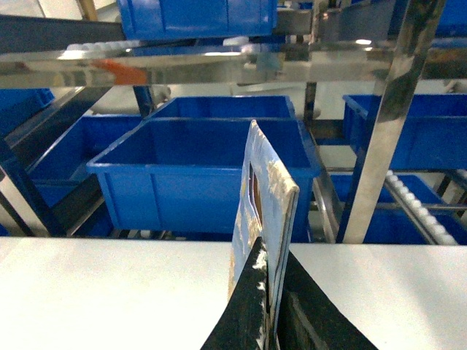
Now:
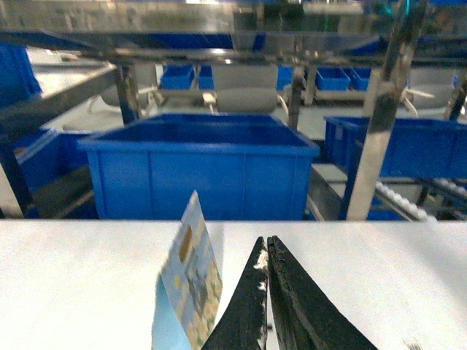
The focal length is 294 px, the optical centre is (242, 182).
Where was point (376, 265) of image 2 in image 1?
[363, 296]
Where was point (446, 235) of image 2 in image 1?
[442, 262]
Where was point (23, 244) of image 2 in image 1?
[49, 264]
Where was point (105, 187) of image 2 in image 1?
[116, 203]
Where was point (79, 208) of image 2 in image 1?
[100, 209]
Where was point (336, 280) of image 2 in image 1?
hidden
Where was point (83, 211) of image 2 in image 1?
[104, 211]
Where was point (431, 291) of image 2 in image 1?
[412, 328]
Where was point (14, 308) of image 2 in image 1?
[44, 330]
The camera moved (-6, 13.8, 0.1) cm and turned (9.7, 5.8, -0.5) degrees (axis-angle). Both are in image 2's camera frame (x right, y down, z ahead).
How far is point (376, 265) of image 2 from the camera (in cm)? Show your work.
Same point in image 1: (363, 296)
Lens distortion: small
Corrected for the turn = (363, 296) rotated by (-9.7, -5.8, 0.5) degrees = (337, 353)
Parallax in y = 353 − 265 = 88 px
Pixels from centre = 353 − 182 = 171 px
Depth = (focal length × move down − pixels from centre × move ahead) / parallax = (294 × 13.8 − 171 × 0.1) / 88 = (4057.2 − 17.1) / 88 = 4040.1 / 88 = 45.9 cm
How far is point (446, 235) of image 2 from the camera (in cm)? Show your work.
Same point in image 1: (442, 262)
Lens distortion: small
Corrected for the turn = (442, 262) rotated by (-9.7, -5.8, 0.5) degrees = (411, 313)
Parallax in y = 313 − 235 = 78 px
Pixels from centre = 313 − 182 = 131 px
Depth = (focal length × move down − pixels from centre × move ahead) / parallax = (294 × 13.8 − 131 × 0.1) / 78 = (4057.2 − 13.1) / 78 = 4044.1 / 78 = 51.8 cm
